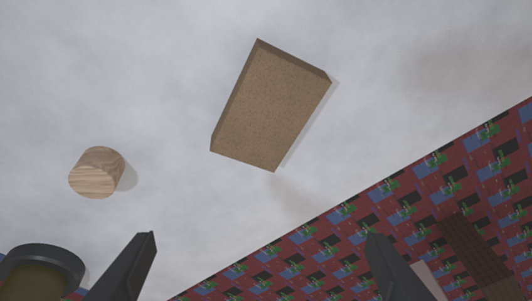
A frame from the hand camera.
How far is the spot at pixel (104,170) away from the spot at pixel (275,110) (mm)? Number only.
161
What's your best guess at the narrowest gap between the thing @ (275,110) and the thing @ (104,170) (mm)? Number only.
91
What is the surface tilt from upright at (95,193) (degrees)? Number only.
90
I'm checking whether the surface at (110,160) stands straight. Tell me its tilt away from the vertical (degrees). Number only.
0
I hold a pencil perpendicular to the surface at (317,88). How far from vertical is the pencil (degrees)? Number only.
0
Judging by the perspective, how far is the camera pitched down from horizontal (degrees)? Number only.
54
